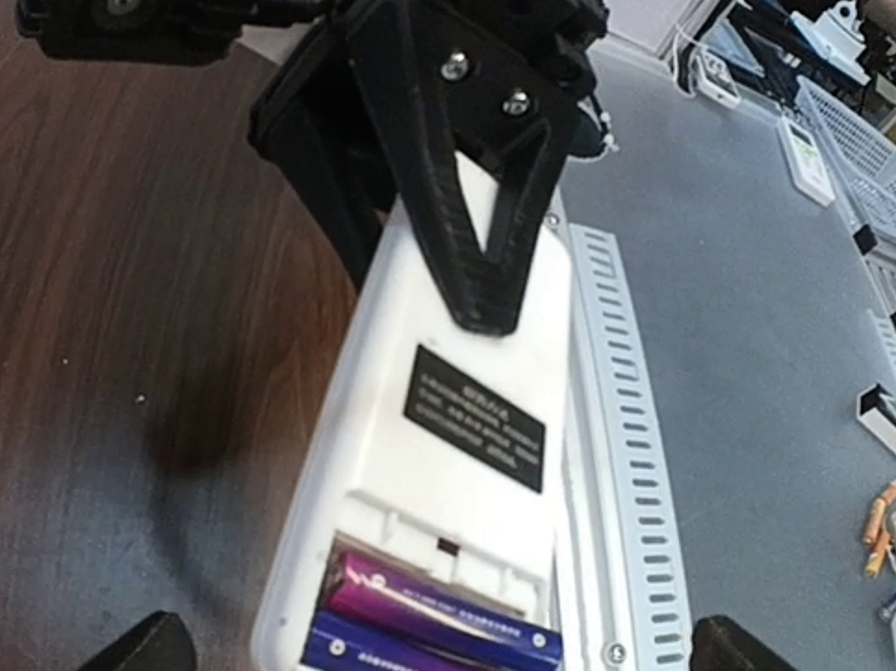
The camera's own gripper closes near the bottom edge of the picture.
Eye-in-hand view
hand-cam up/down offset from the gripper axis to the white remote control at (x=446, y=429) - 25mm up
the white remote control at (x=446, y=429) offset from the gripper tips along pointing direction - 32mm
sideways move to the white remote control at (x=446, y=429) - 1mm to the right
